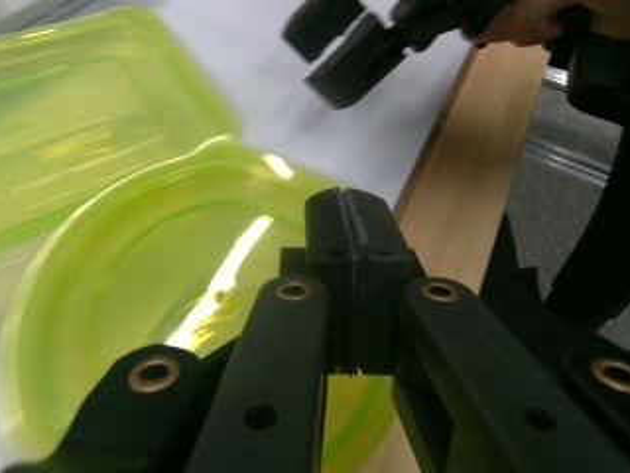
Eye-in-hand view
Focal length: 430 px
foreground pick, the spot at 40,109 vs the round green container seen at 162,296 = the round green container seen at 162,296
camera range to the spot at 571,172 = 1.149 m
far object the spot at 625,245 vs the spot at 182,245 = the spot at 625,245
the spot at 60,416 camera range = 0.137 m
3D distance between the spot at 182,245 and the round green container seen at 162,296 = 0.024 m
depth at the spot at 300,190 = 0.211 m
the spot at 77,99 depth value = 0.242 m
